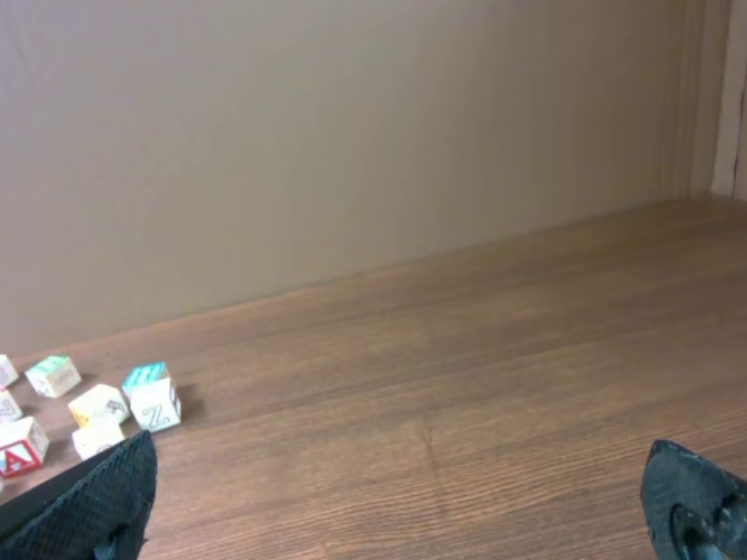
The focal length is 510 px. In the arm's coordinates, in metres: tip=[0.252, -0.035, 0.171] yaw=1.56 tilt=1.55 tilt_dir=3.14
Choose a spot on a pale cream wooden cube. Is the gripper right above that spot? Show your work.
Pale cream wooden cube: at (153, 397)
Going straight down, the gripper lands: below the picture
Error right in the picture ≈ -0.238 m
Error up in the picture ≈ 0.259 m
Picture right, in the arm's axes = (cos(yaw), sin(yaw)) = (cos(1.56), sin(1.56)) = (0.011, 1.000)
Picture up, in the arm's axes = (-sin(yaw), cos(yaw)) = (-1.000, 0.011)
Move = error right × picture right + error up × picture up = -0.238 × (0.011, 1.000) + 0.259 × (-1.000, 0.011) = (-0.262, -0.235) m
Target = tip + move = (0.252, -0.035) + (-0.262, -0.235) = (-0.010, -0.270) m
Length of the move = √((-0.262)² + (-0.235)²) = 0.352 m
Lined up (within 0.02 m)? 0.352 ≥ 0.02, so no
